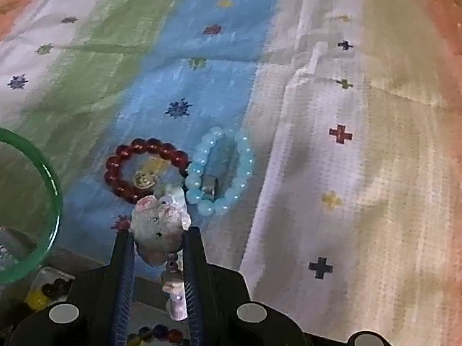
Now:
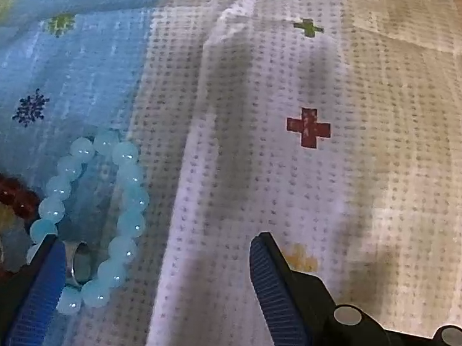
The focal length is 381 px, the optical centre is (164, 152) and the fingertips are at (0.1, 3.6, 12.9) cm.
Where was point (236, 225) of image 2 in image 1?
[298, 179]
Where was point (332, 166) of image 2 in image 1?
[352, 154]
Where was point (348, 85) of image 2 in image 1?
[363, 115]
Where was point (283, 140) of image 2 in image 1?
[326, 139]
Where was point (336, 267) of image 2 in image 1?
[352, 205]
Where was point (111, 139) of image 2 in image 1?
[233, 129]
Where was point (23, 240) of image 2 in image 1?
[176, 178]
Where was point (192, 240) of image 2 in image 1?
[276, 184]
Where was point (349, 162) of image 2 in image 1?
[360, 153]
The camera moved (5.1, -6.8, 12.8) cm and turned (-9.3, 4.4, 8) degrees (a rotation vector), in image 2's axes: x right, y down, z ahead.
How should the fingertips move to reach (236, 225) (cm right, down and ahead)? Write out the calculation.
Match in image 1: (298, 179)
Lens distortion: small
Without the rotation = (298, 179) rotated by (9.3, -4.4, -8) degrees = (265, 101)
Parallax in y = 101 - 225 = -124 px
Pixels from centre = 101 - 152 = -51 px
Depth = (focal length × move down - pixels from centre × move ahead) / parallax = (381 × (-6.8) - (-51) × 12.8) / (-124) = (-2590.8 - (-652.8)) / (-124) = -1938 / (-124) = 15.6 cm
Right of the camera = (x - centre x) × depth / focal length = (236 - 164) × 15.6 / 381 = 2.9 cm
Down from the camera = (y - centre y) × depth / focal length = (225 - 152) × 15.6 / 381 = 3.0 cm
From the fingertips = (right, down, depth) - fingertips = (2.9, 3.0, 15.6) - (0.1, 3.6, 12.9) = (2.8, -0.6, 2.7) cm
Between the fingers? no
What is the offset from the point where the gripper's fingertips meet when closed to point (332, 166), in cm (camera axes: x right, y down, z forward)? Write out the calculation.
Match in image 1: (352, 154)
Lens distortion: significant, but it mostly cancels in the depth
Without the rotation = (352, 154) rotated by (9.3, -4.4, -8) degrees = (314, 69)
Parallax in y = 69 - 166 = -97 px
Pixels from centre = 69 - 152 = -83 px
Depth = (focal length × move down - pixels from centre × move ahead) / parallax = (381 × (-6.8) - (-83) × 12.8) / (-97) = (-2590.8 - (-1062.4)) / (-97) = -1528.4 / (-97) = 15.8 cm
Right of the camera ≈ 7.5 cm
Down from the camera ≈ 0.6 cm
From the fingertips = (right, down, depth) - fingertips = (7.5, 0.6, 15.8) - (0.1, 3.6, 12.9) = (7.4, -3.0, 2.9) cm
Between the fingers? no
